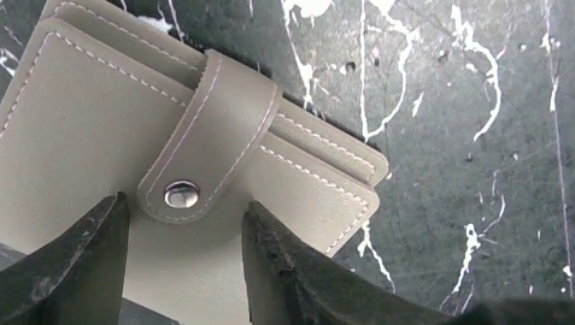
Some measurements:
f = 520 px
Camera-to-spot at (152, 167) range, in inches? 5.4 in
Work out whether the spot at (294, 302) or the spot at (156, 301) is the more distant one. The spot at (156, 301)
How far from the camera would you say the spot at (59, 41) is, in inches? 4.8 in
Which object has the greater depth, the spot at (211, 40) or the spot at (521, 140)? The spot at (521, 140)
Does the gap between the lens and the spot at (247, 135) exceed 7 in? No
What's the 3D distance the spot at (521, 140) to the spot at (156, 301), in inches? 4.7 in
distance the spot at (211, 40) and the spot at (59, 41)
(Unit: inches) 1.6 in
